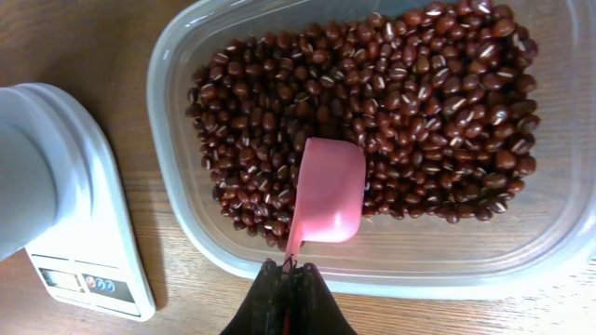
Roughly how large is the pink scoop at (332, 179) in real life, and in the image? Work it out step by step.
True size ≈ 4.0 cm
Edges: (322, 241), (339, 141)
Size in pixels = sqrt((339 - 322)^2 + (241 - 141)^2) = 101 px
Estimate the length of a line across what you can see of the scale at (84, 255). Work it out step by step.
True size ≈ 22.1 cm
Edges: (36, 84), (99, 311)
Size in pixels = sqrt((99 - 36)^2 + (311 - 84)^2) = 236 px
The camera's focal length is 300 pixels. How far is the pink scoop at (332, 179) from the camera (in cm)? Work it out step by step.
Depth = focal length * true size / size in pixels = 300 * 4.0 / 101 = 11.9 cm
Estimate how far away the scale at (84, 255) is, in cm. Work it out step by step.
Depth = focal length * true size / size in pixels = 300 * 22.1 / 236 = 28.1 cm
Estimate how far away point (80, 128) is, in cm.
23.5
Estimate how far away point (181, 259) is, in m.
0.259
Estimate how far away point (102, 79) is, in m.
0.246
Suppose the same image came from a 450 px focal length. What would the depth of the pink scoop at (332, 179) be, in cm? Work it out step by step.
Depth = focal length * true size / size in pixels = 450 * 4.0 / 101 = 17.8 cm
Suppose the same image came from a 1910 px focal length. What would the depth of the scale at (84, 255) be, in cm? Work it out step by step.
Depth = focal length * true size / size in pixels = 1910 * 22.1 / 236 = 178.9 cm
